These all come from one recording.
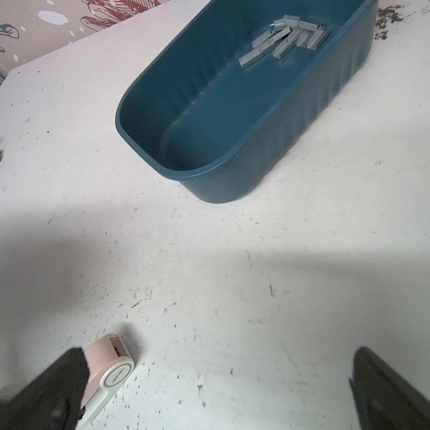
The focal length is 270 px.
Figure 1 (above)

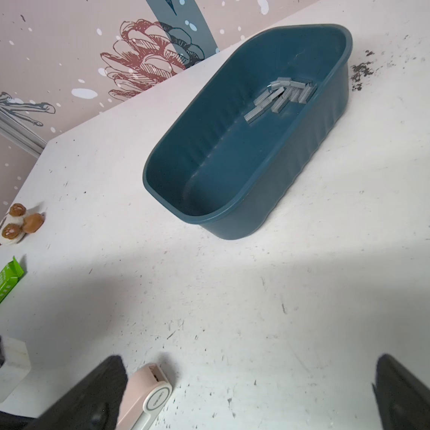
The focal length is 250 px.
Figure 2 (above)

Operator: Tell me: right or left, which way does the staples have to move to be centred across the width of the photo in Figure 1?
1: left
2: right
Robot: 1
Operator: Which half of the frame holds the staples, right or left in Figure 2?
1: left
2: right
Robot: 2
